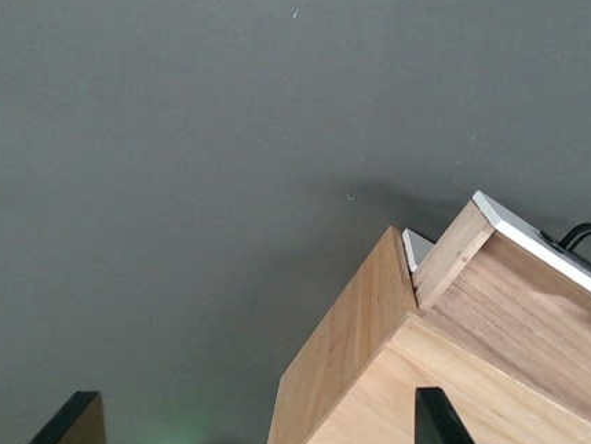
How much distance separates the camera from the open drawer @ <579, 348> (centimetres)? 49.5 centimetres
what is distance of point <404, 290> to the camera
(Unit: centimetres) 46.2 centimetres
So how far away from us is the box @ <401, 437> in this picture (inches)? 17.9 inches
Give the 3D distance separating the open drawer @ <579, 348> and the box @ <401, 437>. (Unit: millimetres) 191 millimetres
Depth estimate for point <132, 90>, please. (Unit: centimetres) 59.3 centimetres
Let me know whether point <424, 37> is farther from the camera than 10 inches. Yes
